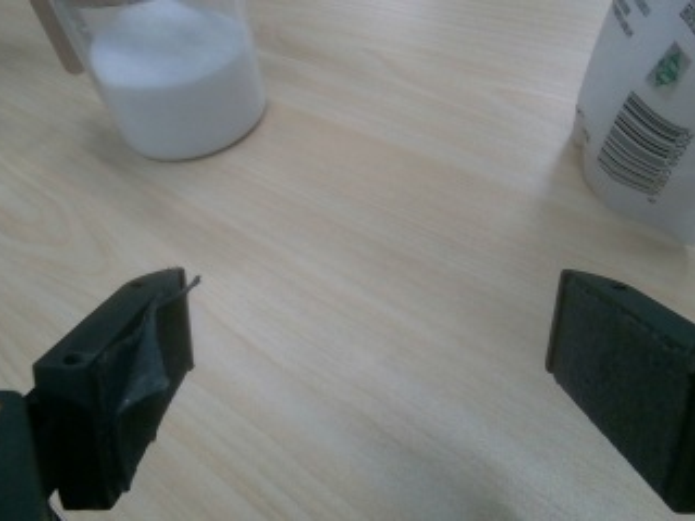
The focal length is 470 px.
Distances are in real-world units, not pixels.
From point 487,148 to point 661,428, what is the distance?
0.166m

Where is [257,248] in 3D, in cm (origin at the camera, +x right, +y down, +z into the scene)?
(-3.7, -0.5, 19.0)

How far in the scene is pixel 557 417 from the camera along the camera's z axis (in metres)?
0.141

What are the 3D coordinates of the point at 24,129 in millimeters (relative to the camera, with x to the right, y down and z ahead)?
(-183, -75, 257)

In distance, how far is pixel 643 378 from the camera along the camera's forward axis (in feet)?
0.247

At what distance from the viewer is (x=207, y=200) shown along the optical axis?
0.688 ft

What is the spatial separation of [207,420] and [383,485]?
0.188 ft

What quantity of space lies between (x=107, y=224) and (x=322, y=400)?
5.06 inches

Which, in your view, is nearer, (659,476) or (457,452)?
(659,476)

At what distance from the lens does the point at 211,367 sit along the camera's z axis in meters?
0.158

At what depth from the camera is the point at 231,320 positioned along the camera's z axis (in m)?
0.169

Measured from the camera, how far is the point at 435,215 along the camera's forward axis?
19.5 centimetres

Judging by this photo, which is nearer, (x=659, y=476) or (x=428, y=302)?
(x=659, y=476)

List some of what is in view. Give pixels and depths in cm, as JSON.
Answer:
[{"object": "white pouch", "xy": [676, 113], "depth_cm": 14.7}, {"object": "jug", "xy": [174, 74], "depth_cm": 19.4}]

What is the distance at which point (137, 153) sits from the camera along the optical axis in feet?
0.761

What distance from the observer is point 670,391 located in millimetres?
71

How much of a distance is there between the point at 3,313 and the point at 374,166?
0.165 metres

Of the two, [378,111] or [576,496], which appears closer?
[576,496]
